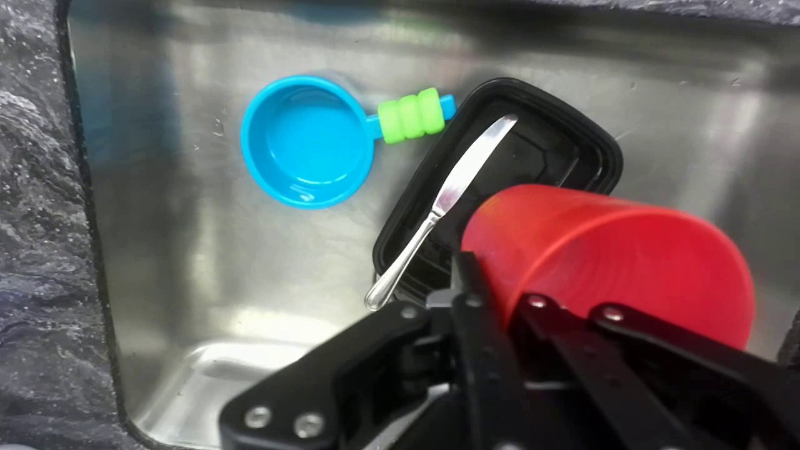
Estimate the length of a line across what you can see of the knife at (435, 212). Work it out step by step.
Actual size ~ 22.8 cm
Opposite edges: (367, 308), (505, 115)
Size in the image = sqrt((505 - 367)**2 + (308 - 115)**2) = 237 px
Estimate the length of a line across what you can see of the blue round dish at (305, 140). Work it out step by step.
Actual size ~ 10.2 cm
Opposite edges: (339, 202), (350, 92)
Size in the image = sqrt((350 - 339)**2 + (202 - 92)**2) = 111 px
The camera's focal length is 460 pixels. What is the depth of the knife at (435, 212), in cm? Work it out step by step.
Depth = focal length * actual size / size in the image = 460 * 22.8 / 237 = 44.3 cm
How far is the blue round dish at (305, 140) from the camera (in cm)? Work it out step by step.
Depth = focal length * actual size / size in the image = 460 * 10.2 / 111 = 42.3 cm
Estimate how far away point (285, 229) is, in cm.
47.9
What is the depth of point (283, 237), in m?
0.483
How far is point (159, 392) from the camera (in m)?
0.464
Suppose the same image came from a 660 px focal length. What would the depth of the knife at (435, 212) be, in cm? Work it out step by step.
Depth = focal length * actual size / size in the image = 660 * 22.8 / 237 = 63.5 cm
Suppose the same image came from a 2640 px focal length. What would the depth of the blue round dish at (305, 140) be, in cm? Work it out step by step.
Depth = focal length * actual size / size in the image = 2640 * 10.2 / 111 = 242.6 cm
